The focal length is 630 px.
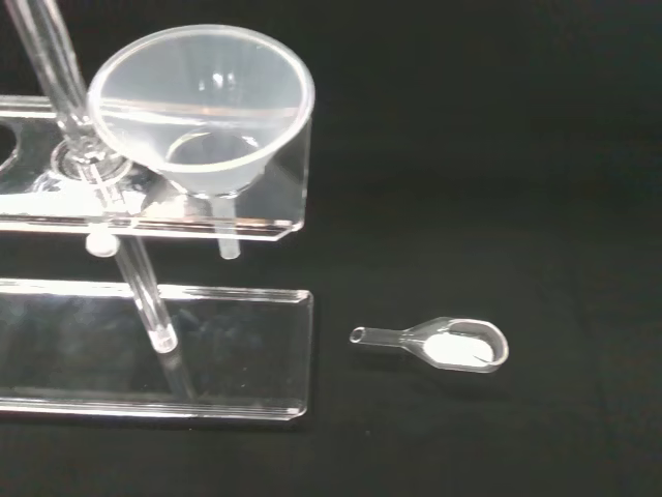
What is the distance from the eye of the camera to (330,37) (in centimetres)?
65.3

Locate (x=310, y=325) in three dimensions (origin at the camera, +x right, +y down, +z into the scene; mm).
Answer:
(-16, 54, 447)

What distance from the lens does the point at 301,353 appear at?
0.434 meters

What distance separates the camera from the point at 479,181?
539 millimetres

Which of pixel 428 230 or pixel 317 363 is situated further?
pixel 428 230

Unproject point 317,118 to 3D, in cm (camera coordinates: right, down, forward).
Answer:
(-1.6, -12.0, 58.1)

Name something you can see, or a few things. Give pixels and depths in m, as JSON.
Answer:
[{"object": "funnel", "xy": [202, 104], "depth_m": 0.300}]

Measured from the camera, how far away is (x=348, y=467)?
39.0cm

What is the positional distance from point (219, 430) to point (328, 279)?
5.32 inches

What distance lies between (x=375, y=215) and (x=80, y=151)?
0.270 meters

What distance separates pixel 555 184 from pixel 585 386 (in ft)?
0.608

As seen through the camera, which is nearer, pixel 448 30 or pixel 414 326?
pixel 414 326

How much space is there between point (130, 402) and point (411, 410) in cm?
18.1

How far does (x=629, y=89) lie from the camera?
0.619 m

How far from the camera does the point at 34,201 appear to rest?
276mm

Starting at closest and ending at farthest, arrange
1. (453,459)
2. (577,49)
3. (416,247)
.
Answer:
(453,459) < (416,247) < (577,49)

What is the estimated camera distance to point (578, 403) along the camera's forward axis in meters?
0.422

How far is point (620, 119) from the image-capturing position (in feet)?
1.945
